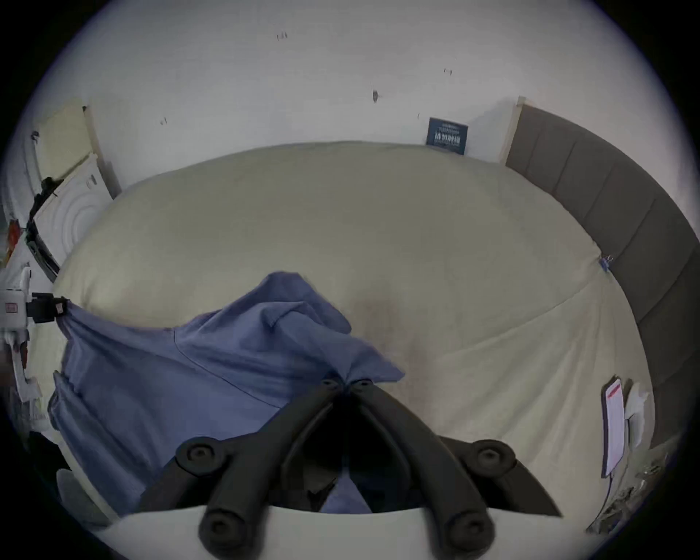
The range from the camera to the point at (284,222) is 12.3 inches.
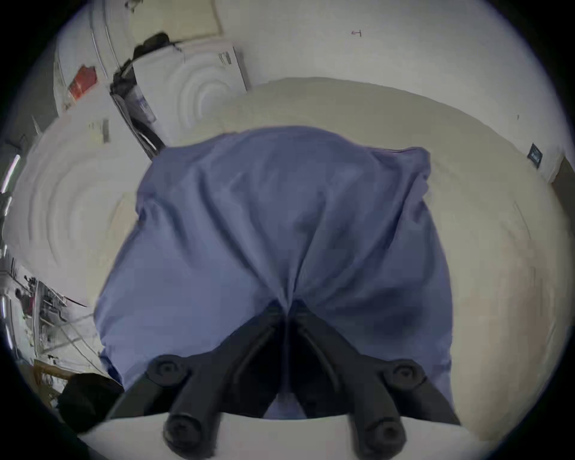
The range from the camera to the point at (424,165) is 6.7 inches.
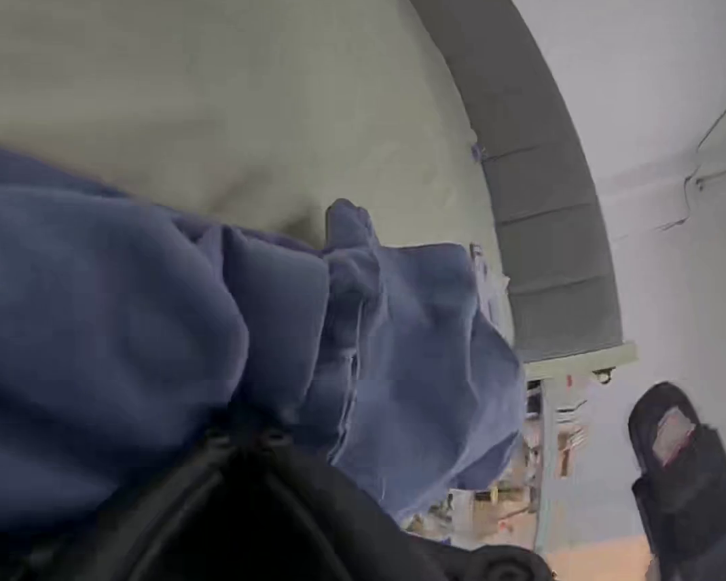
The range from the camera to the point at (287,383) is 4.3 inches.
